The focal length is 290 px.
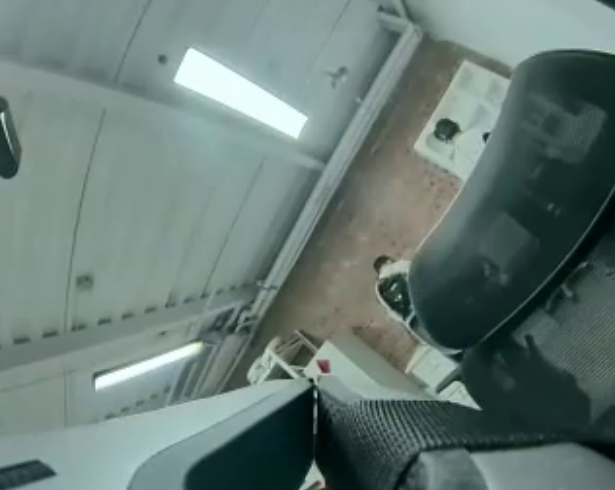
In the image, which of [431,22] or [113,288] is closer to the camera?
[113,288]

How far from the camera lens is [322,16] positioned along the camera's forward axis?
2.098 meters

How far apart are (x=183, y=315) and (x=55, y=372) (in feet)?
4.430

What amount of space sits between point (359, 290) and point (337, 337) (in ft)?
1.989

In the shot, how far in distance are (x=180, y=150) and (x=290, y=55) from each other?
118.6 centimetres

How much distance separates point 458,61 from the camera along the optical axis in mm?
2657

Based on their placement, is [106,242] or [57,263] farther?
[106,242]

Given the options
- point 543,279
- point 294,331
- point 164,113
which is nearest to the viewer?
point 543,279

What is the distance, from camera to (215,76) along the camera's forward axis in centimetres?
144.0

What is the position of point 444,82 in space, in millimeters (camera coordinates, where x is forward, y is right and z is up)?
(2750, 1481, 1754)

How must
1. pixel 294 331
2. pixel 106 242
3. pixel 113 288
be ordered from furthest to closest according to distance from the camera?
pixel 294 331 → pixel 113 288 → pixel 106 242

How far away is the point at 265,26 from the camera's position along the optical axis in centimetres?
180.8

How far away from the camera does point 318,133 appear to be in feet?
10.157

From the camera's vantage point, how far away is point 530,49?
1.933m

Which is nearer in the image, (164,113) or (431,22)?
(164,113)

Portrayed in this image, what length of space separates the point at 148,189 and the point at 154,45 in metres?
0.979

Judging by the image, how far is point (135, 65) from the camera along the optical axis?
1368 millimetres

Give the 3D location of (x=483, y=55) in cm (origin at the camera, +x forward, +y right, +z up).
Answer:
(252.1, 188.4, 202.8)

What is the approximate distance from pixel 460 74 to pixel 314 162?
68.78 inches

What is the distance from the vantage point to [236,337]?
3.929m

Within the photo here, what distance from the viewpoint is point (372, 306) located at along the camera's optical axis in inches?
131.24

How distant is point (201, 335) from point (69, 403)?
1.767 metres

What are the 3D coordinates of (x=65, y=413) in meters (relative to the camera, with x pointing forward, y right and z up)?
(2.450, -2.643, -1.854)
